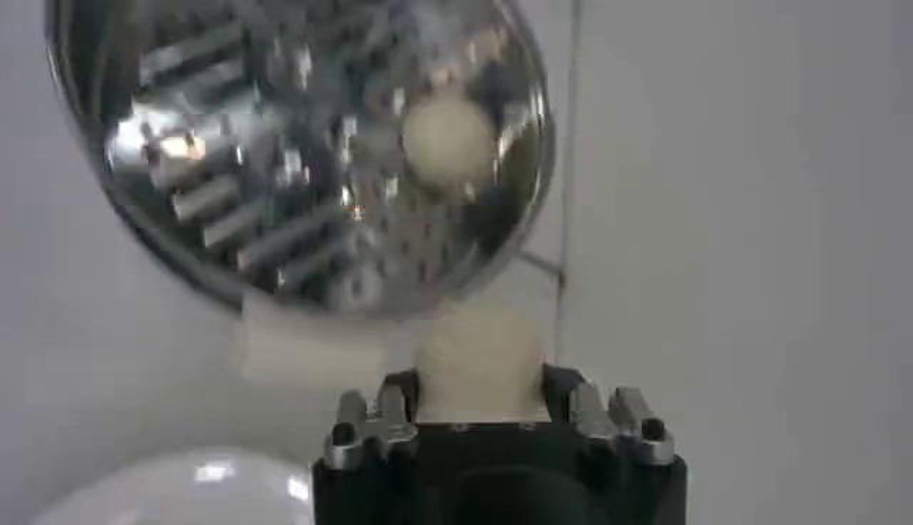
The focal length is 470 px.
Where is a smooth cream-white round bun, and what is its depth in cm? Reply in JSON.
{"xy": [448, 129], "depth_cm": 34.3}
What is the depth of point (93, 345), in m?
0.371
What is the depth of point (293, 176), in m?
0.323
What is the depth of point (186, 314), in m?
0.403
